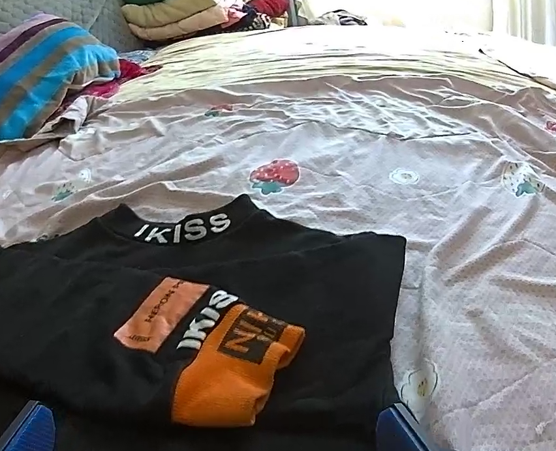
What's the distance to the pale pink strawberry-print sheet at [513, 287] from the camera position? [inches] 11
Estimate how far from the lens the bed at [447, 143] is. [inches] 19
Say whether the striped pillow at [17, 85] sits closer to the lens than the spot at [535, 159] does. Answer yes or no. no
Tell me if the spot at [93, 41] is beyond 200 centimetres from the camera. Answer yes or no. no
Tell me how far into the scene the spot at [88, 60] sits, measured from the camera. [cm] 91
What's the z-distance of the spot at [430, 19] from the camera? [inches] 93
